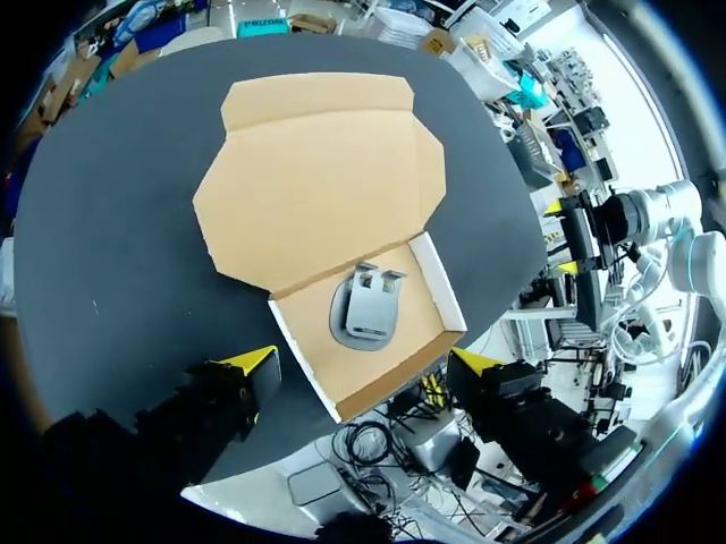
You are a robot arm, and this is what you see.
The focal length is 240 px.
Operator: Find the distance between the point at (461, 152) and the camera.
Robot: 0.404 m
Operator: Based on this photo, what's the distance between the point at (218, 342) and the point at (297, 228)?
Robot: 0.147 m
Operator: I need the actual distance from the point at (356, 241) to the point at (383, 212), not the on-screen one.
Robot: 0.042 m
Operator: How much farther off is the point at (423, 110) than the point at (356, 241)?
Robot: 0.150 m
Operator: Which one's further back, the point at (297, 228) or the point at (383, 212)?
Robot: The point at (383, 212)
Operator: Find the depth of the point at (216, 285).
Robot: 0.214 m
